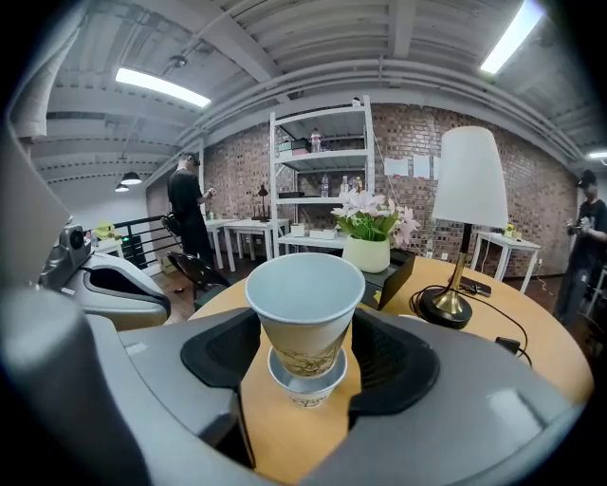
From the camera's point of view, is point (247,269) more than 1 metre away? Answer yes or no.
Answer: yes
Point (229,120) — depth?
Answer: 1.98 metres
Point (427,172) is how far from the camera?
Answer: 1.31 metres
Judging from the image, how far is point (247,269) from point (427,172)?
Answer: 2.78 metres
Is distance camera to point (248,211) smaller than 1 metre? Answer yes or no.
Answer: no
